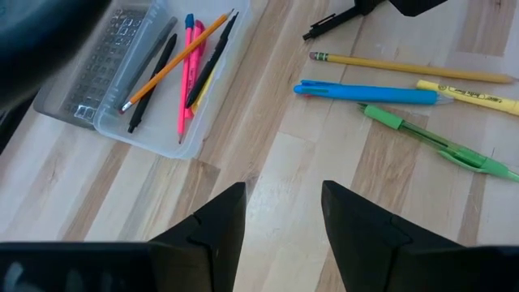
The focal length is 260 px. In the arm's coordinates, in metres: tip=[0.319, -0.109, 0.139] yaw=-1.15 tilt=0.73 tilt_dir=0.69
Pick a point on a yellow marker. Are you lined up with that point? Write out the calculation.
Yellow marker: pixel (492, 101)
Going straight down, the gripper lands at: (309, 221)
Offset right in the image ≈ 0.164 m
Offset up in the image ≈ 0.095 m
Image right, in the arm's axes = (cos(yaw), sin(yaw)) = (cos(-1.15), sin(-1.15)) = (0.408, -0.913)
Image up, in the arm's axes = (-sin(yaw), cos(yaw)) = (0.913, 0.408)
Move = offset right × image right + offset up × image up = 0.164 × (0.408, -0.913) + 0.095 × (0.913, 0.408) = (0.154, -0.111) m
Goal = tip + move = (0.319, -0.109) + (0.154, -0.111) = (0.473, -0.220) m
Distance to move = √(0.154² + (-0.111)²) = 0.190 m
Lined up (within 0.02 m)? 0.190 ≥ 0.02, so no
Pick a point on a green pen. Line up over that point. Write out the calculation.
Green pen: pixel (465, 157)
Going straight down, the gripper lands at: (309, 221)
Offset right in the image ≈ 0.134 m
Offset up in the image ≈ 0.048 m
Image right, in the arm's axes = (cos(yaw), sin(yaw)) = (cos(-1.15), sin(-1.15)) = (0.408, -0.913)
Image up, in the arm's axes = (-sin(yaw), cos(yaw)) = (0.913, 0.408)
Move = offset right × image right + offset up × image up = 0.134 × (0.408, -0.913) + 0.048 × (0.913, 0.408) = (0.098, -0.103) m
Goal = tip + move = (0.319, -0.109) + (0.098, -0.103) = (0.417, -0.212) m
Distance to move = √(0.098² + (-0.103)²) = 0.142 m
Lined up already (within 0.02 m)? 0.142 ≥ 0.02, so no
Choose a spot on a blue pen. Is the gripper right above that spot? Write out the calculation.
Blue pen: pixel (327, 89)
Going straight down, the gripper lands at: (309, 221)
Offset right in the image ≈ 0.027 m
Offset up in the image ≈ 0.129 m
Image right, in the arm's axes = (cos(yaw), sin(yaw)) = (cos(-1.15), sin(-1.15)) = (0.408, -0.913)
Image up, in the arm's axes = (-sin(yaw), cos(yaw)) = (0.913, 0.408)
Move = offset right × image right + offset up × image up = 0.027 × (0.408, -0.913) + 0.129 × (0.913, 0.408) = (0.129, 0.028) m
Goal = tip + move = (0.319, -0.109) + (0.129, 0.028) = (0.448, -0.081) m
Distance to move = √(0.129² + 0.028²) = 0.132 m
Lined up (within 0.02 m)? 0.132 ≥ 0.02, so no
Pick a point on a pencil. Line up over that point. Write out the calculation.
Pencil: pixel (469, 75)
Going straight down, the gripper lands at: (309, 221)
Offset right in the image ≈ 0.156 m
Offset up in the image ≈ 0.125 m
Image right, in the arm's axes = (cos(yaw), sin(yaw)) = (cos(-1.15), sin(-1.15)) = (0.408, -0.913)
Image up, in the arm's axes = (-sin(yaw), cos(yaw)) = (0.913, 0.408)
Move = offset right × image right + offset up × image up = 0.156 × (0.408, -0.913) + 0.125 × (0.913, 0.408) = (0.178, -0.091) m
Goal = tip + move = (0.319, -0.109) + (0.178, -0.091) = (0.497, -0.200) m
Distance to move = √(0.178² + (-0.091)²) = 0.200 m
Lined up already (within 0.02 m)? 0.200 ≥ 0.02, so no
